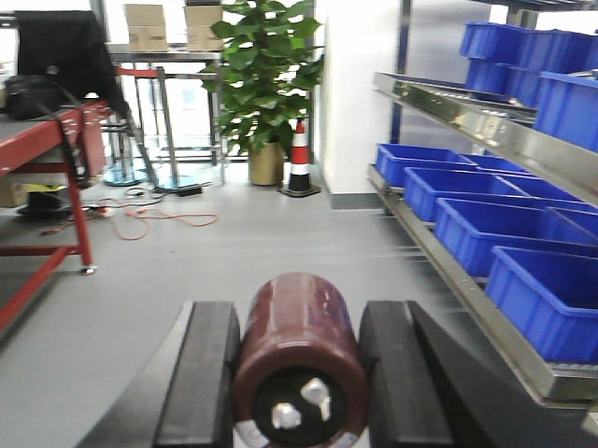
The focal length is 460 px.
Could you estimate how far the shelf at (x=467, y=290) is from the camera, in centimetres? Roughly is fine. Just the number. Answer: 143
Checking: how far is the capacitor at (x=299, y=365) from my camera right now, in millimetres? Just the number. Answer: 96
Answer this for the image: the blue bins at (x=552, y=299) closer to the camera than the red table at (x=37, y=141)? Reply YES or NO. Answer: YES
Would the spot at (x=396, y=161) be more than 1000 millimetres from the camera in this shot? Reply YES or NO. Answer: YES
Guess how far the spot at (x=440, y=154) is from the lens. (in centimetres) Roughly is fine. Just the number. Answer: 235
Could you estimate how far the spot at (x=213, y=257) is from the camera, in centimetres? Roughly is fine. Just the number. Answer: 220
